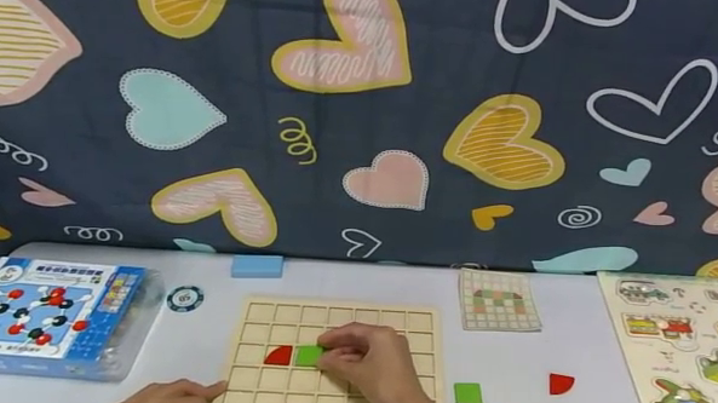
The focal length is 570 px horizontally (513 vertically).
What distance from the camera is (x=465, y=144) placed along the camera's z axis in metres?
0.561

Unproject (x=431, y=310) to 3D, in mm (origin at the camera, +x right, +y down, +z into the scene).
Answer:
(83, 137, 638)

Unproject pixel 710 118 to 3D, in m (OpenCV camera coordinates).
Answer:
(0.324, -0.085, 0.517)

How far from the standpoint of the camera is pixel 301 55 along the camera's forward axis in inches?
20.17

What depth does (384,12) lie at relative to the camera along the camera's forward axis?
48.0 cm

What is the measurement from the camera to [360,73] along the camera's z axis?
51.8 centimetres

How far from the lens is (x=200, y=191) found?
0.629 meters

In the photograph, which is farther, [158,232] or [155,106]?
[158,232]

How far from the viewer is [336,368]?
0.543 meters

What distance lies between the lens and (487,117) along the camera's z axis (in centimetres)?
53.6

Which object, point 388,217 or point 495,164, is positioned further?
point 388,217

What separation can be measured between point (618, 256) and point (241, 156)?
46.1 cm

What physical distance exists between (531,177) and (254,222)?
0.310 metres

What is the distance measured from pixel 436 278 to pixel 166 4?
1.391ft

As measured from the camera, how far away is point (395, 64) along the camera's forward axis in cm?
51.0

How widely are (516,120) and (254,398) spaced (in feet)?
1.266

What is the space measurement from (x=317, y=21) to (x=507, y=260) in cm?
38.2

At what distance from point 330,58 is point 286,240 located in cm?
26.2

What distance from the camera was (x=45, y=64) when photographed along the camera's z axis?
1.691ft

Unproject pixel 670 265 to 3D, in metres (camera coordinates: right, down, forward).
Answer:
(0.381, 0.086, 0.682)

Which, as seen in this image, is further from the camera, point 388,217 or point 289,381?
point 388,217
